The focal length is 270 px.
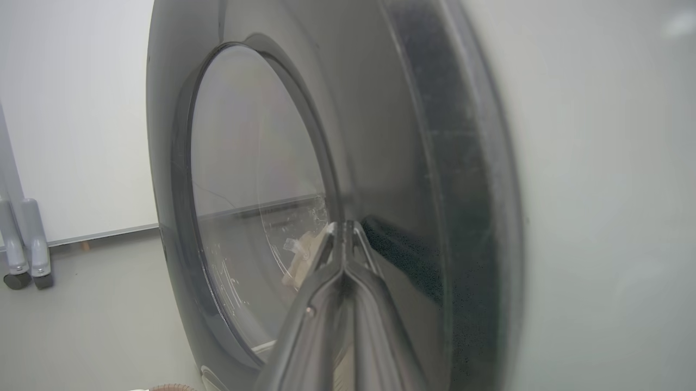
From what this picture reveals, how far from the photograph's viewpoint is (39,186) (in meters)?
0.871

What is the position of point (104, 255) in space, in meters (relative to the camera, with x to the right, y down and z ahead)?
(-0.841, 0.210, 0.921)

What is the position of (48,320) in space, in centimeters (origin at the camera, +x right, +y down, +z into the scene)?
(-73.9, 31.2, 63.6)

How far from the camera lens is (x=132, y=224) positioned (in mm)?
1059

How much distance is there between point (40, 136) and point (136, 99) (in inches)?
12.27

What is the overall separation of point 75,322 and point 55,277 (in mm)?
262

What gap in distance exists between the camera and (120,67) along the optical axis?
35.47 inches

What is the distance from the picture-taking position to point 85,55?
0.841 m

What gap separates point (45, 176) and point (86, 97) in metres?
0.303

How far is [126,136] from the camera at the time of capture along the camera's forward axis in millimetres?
966

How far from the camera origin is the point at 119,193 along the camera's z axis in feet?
3.299

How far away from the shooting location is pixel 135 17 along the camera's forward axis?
879 mm

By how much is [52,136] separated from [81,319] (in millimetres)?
634

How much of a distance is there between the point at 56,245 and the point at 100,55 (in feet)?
2.293

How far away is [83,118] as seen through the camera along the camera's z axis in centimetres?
88.6

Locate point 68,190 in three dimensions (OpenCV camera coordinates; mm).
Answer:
(-974, -19, 920)

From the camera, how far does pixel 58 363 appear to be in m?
0.538
